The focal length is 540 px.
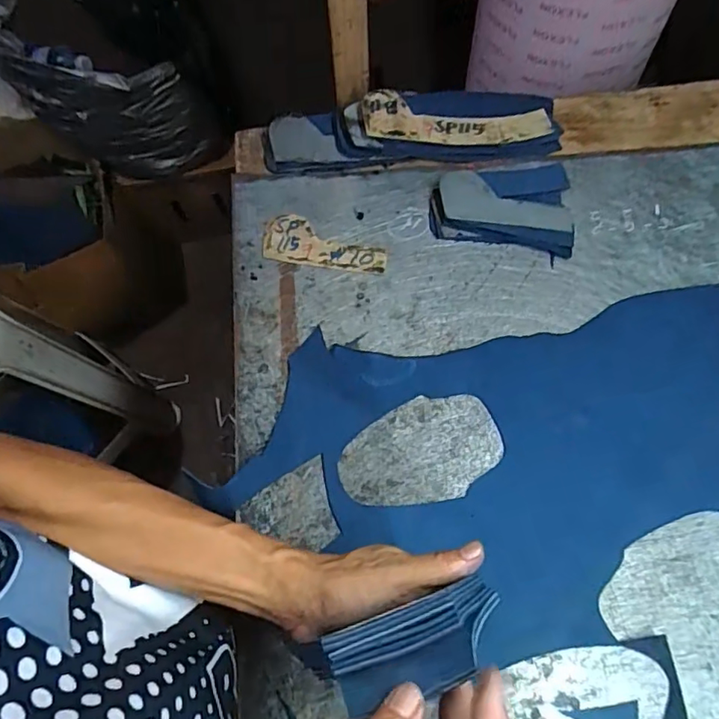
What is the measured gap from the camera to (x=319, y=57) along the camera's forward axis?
1.382 m

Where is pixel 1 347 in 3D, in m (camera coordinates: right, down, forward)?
(-0.625, -0.022, 0.951)

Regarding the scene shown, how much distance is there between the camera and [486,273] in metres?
0.556

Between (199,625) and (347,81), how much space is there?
0.549 metres

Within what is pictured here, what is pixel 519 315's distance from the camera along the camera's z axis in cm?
53.8

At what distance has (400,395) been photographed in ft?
1.667

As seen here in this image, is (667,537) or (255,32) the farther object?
(255,32)

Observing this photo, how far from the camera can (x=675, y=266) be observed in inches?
21.96

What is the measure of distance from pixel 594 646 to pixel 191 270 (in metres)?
1.530

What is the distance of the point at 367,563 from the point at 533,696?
198mm

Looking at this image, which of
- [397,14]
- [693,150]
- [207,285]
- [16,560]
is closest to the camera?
[16,560]

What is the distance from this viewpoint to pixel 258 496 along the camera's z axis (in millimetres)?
471

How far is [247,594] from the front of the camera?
1.120 ft

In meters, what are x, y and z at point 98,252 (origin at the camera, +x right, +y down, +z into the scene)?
(-0.775, -0.316, 1.613)

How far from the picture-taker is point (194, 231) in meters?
1.674

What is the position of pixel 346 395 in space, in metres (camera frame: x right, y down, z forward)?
(-0.012, 0.033, 0.508)

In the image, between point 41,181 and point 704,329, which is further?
point 41,181

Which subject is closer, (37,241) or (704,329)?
(704,329)

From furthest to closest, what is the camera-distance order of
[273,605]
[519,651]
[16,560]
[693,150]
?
[693,150] > [519,651] > [273,605] > [16,560]

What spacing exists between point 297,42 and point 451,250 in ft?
3.399

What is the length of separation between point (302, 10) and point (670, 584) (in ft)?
4.357

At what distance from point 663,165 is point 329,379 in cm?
44.4

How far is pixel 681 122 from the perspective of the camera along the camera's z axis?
0.629 metres
